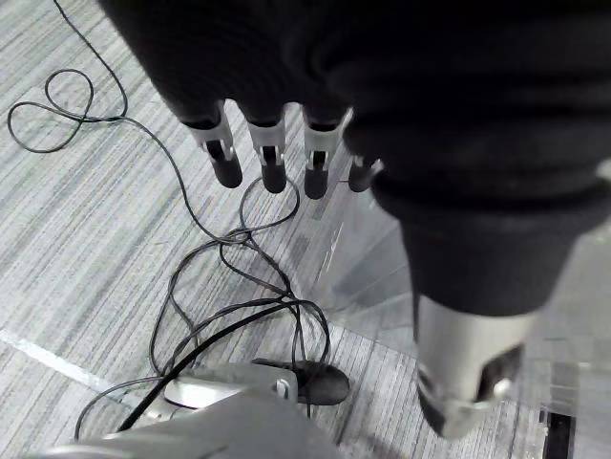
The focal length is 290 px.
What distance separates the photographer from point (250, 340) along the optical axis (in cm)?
54.5

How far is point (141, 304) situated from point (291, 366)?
11.87 inches

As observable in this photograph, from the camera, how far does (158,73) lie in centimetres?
7.3

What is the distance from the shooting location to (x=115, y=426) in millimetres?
472

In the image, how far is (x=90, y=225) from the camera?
1.908 ft

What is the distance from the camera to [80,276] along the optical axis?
54.6 centimetres

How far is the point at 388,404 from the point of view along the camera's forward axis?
0.534 metres

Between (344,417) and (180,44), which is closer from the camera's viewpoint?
(180,44)

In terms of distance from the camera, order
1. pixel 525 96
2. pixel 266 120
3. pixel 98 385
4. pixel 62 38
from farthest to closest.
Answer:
pixel 62 38 → pixel 98 385 → pixel 266 120 → pixel 525 96

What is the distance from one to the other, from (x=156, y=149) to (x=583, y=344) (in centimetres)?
77.1

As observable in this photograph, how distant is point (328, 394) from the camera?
49.6 centimetres

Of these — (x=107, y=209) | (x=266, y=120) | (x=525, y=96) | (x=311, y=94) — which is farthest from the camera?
(x=107, y=209)

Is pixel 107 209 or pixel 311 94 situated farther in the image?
pixel 107 209

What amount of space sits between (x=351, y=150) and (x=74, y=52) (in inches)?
39.51

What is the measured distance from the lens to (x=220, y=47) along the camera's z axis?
6.0 centimetres

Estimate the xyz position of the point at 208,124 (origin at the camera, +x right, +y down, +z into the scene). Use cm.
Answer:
(-3.7, -4.1, 10.3)

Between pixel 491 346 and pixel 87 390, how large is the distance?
63.2cm

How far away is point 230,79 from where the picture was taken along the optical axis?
0.231 feet

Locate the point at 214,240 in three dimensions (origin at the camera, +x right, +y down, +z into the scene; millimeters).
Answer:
(-201, 3, 597)

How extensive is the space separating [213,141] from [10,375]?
2.112ft

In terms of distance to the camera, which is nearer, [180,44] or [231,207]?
[180,44]

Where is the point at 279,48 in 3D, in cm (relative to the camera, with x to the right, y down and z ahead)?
(-0.6, -3.8, 5.7)

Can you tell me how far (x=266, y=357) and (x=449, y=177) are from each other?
54.9 centimetres
